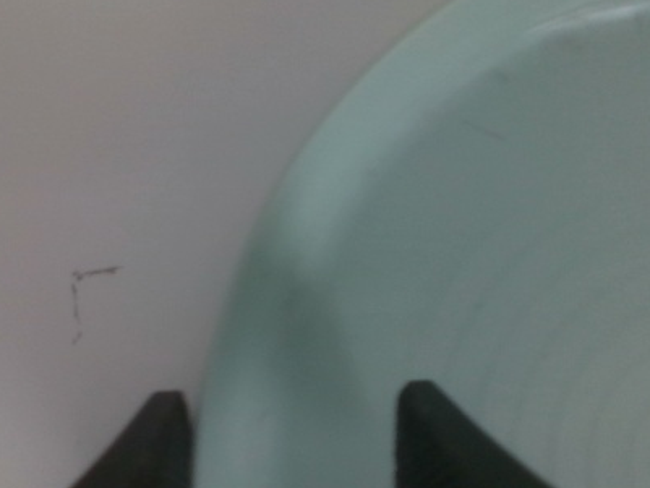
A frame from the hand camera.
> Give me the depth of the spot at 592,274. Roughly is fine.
158 mm.
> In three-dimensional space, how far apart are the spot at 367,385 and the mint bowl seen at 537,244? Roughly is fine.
46 mm.
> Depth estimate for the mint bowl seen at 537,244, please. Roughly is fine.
157 mm.
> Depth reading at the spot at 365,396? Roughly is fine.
149 mm.
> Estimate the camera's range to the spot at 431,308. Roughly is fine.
153 mm.
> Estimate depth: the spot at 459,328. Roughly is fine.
153 mm.
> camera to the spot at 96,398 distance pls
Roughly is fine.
136 mm.
